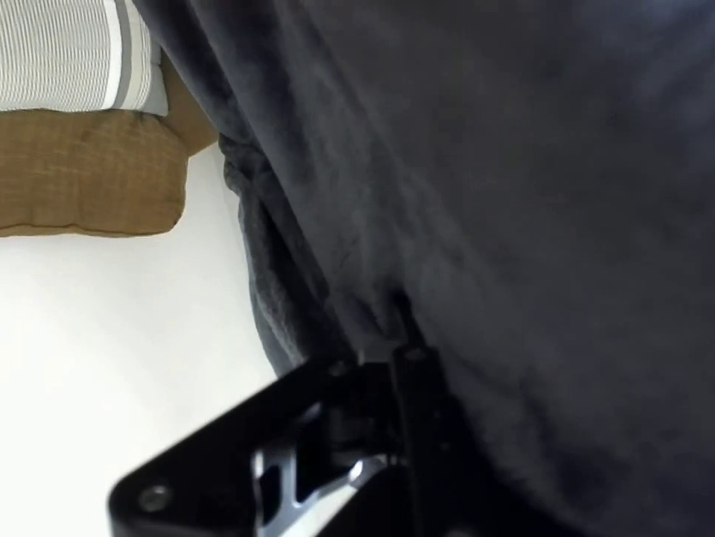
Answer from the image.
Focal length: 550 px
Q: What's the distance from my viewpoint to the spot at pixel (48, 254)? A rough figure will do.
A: about 50 inches
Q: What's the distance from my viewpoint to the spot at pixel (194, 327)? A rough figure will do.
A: about 61 inches
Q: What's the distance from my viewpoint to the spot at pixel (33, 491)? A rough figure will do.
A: about 45 inches
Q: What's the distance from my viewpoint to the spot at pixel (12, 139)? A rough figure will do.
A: about 40 inches
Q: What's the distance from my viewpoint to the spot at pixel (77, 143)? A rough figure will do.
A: about 43 inches
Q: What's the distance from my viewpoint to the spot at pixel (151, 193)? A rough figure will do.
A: about 49 inches
